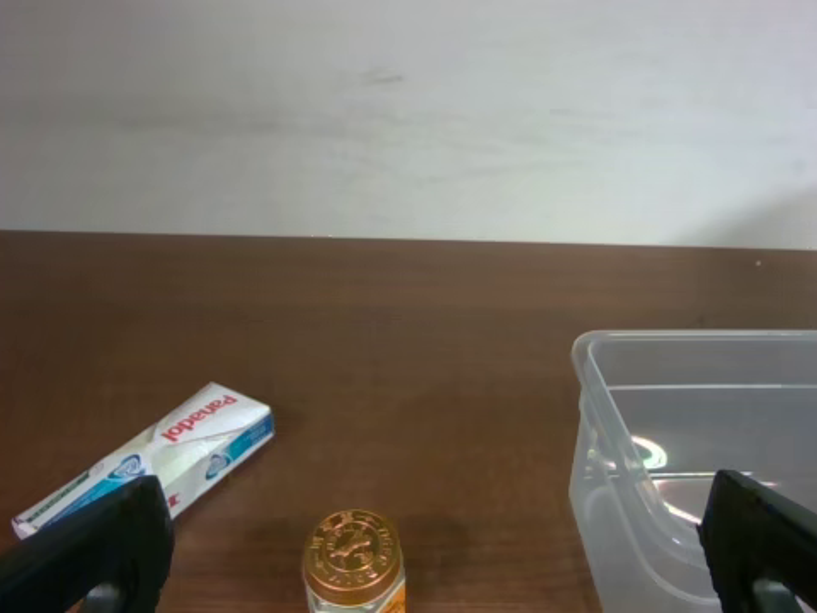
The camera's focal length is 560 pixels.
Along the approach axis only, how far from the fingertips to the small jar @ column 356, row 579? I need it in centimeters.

around 7.5 cm

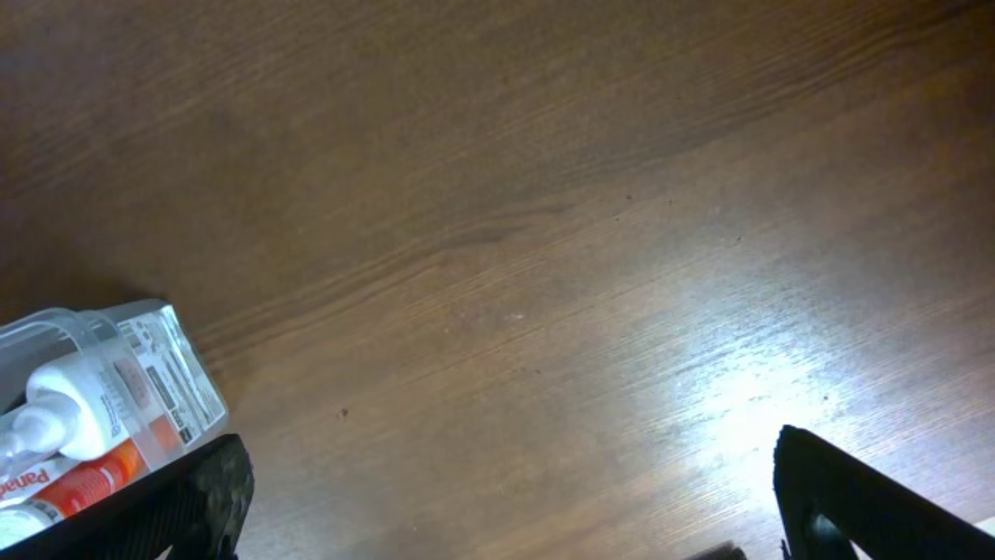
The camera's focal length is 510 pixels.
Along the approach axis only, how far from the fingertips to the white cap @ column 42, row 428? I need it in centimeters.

around 13.9 cm

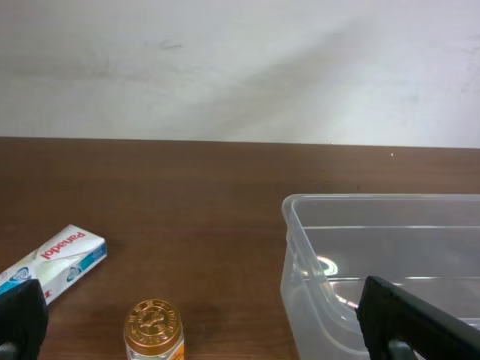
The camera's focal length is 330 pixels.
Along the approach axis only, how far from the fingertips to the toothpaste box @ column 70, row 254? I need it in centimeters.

around 17.7 cm

